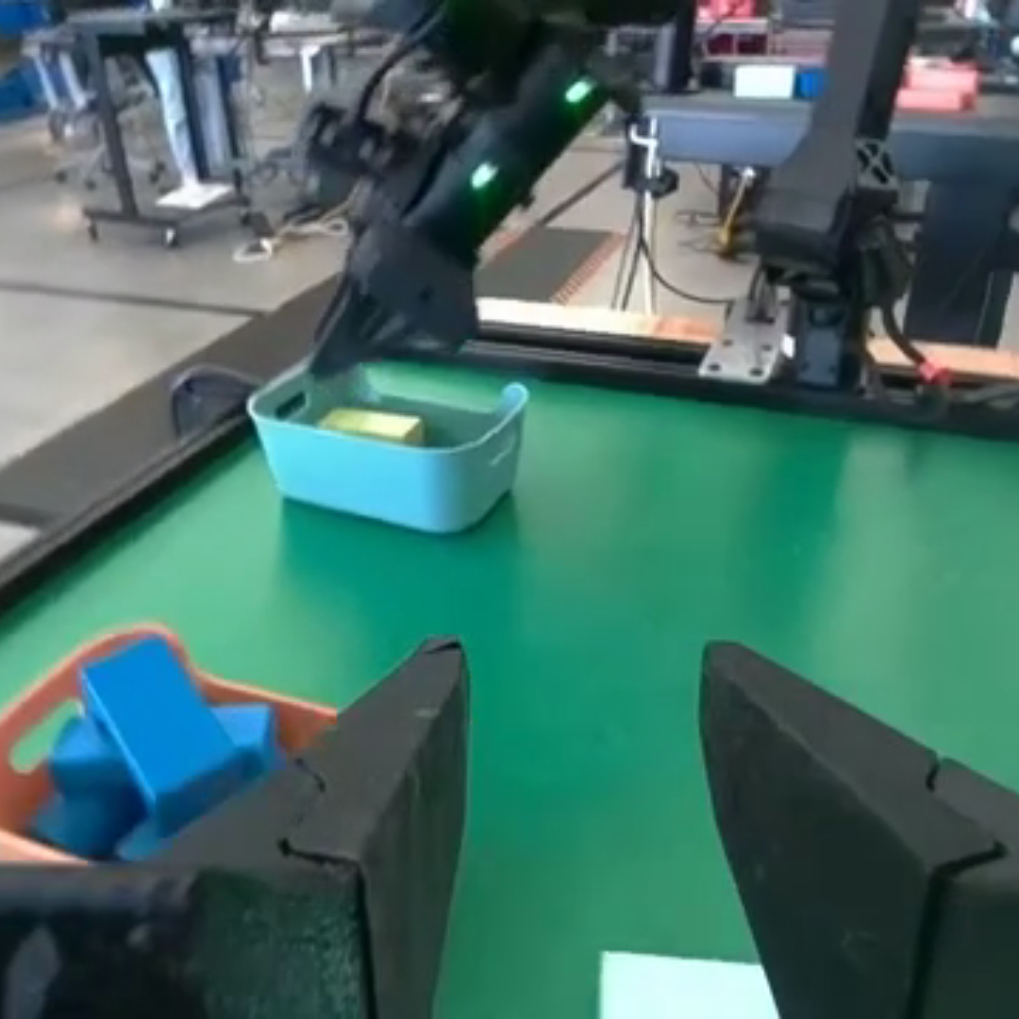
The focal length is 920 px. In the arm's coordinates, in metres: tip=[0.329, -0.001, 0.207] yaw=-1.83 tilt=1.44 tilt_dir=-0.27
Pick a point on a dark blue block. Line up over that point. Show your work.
Dark blue block: pixel (89, 768)
Where the gripper would land: below the image
Offset right in the image: about -0.150 m
Offset up in the image: about 0.151 m
Image right, in the arm's axes = (cos(yaw), sin(yaw)) = (cos(-1.83), sin(-1.83)) = (-0.256, -0.967)
Image up, in the arm's axes = (-sin(yaw), cos(yaw)) = (0.967, -0.256)
Move = offset right * image right + offset up * image up = -0.150 * (-0.256, -0.967) + 0.151 * (0.967, -0.256) = (0.184, 0.106) m
Target = tip + move = (0.329, -0.001) + (0.184, 0.106) = (0.513, 0.105) m
Distance to move = sqrt(0.184^2 + 0.106^2) = 0.212 m
Lined up to begin with (within 0.02 m)? 0.212 >= 0.02, so no
